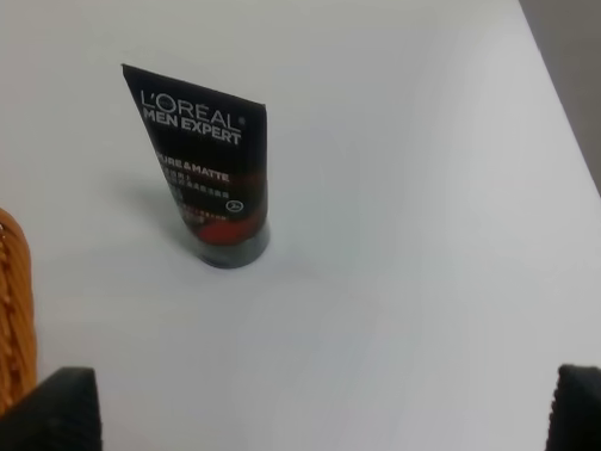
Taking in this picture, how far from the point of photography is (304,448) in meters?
0.386

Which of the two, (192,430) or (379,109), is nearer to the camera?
(192,430)

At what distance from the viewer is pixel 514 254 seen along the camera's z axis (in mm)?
466

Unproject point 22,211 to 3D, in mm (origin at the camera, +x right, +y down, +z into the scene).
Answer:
(-183, -9, 485)

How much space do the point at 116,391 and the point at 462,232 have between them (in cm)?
23.7

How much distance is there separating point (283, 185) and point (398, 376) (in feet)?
0.524

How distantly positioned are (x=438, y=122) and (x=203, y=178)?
0.225m

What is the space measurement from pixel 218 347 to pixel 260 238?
0.073 meters

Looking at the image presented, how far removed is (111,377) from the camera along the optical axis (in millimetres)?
411

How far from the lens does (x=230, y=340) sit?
16.75 inches

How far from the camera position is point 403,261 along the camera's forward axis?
46.2 cm

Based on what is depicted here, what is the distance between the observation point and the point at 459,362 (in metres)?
0.417

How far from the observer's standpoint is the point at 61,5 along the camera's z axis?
0.628 metres

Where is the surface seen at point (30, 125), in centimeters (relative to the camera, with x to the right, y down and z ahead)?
(-19.5, -7.2, 53.5)

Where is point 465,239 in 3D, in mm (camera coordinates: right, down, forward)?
(108, 9, 473)

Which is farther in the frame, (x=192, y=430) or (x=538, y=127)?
(x=538, y=127)

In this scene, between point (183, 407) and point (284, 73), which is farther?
point (284, 73)

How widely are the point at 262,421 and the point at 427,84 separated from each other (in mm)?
302

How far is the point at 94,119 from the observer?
54.0 cm

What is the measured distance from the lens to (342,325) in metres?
0.433

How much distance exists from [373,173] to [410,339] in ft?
0.436
